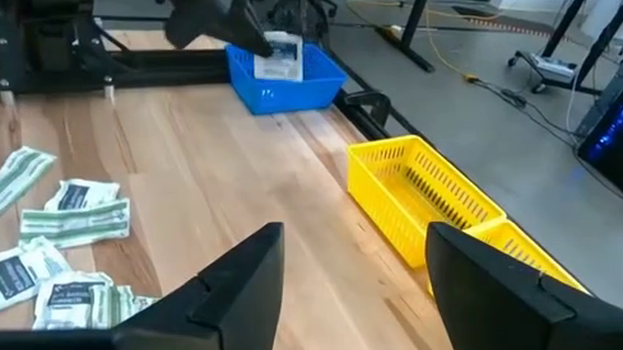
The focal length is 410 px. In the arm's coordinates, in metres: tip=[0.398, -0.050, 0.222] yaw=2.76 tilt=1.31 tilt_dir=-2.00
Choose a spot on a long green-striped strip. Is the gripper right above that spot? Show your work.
Long green-striped strip: at (36, 154)
Where the gripper would land: below the image
Offset right in the image ≈ -0.275 m
Offset up in the image ≈ 0.269 m
Image right, in the arm's axes = (cos(yaw), sin(yaw)) = (cos(2.76), sin(2.76)) = (-0.928, 0.372)
Image up, in the arm's axes = (-sin(yaw), cos(yaw)) = (-0.372, -0.928)
Move = offset right · image right + offset up · image up = -0.275 · (-0.928, 0.372) + 0.269 · (-0.372, -0.928) = (0.155, -0.352) m
Goal = tip + move = (0.398, -0.050) + (0.155, -0.352) = (0.553, -0.402) m
Distance to move = √(0.155² + (-0.352)²) = 0.385 m
Lined up (within 0.02 m)? 0.385 ≥ 0.02, so no
